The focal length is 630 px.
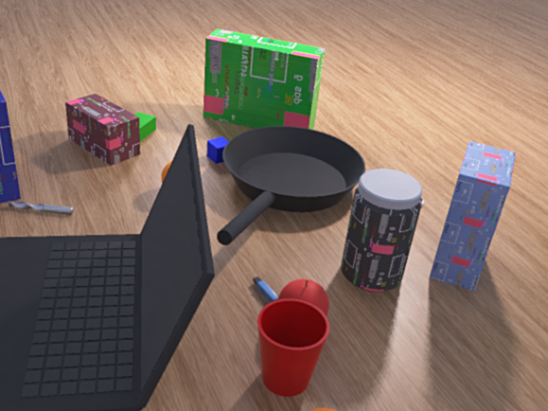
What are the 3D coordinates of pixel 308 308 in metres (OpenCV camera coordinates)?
(0.038, 0.114, 0.700)

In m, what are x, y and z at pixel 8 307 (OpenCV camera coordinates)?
(-0.318, 0.122, 0.753)

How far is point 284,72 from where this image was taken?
3.811 ft

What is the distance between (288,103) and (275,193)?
0.948ft

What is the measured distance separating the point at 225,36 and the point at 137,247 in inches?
19.72

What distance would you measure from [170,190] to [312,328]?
0.823 ft

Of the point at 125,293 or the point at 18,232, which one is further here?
the point at 18,232

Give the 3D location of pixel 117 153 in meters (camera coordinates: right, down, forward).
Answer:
(-0.265, -0.088, 1.071)

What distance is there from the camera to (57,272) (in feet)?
2.663

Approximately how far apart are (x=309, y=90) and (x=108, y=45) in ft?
2.079

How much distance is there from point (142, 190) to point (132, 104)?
1.082 ft

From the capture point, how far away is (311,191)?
1.052 metres

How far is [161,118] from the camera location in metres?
1.238

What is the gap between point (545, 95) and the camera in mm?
1532

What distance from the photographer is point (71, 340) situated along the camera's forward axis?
71.7 cm

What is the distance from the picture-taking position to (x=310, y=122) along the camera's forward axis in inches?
47.81

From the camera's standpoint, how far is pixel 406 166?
1.166m

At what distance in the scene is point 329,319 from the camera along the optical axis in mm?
804

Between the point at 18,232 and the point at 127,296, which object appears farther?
the point at 18,232

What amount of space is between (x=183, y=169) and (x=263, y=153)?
0.388 meters
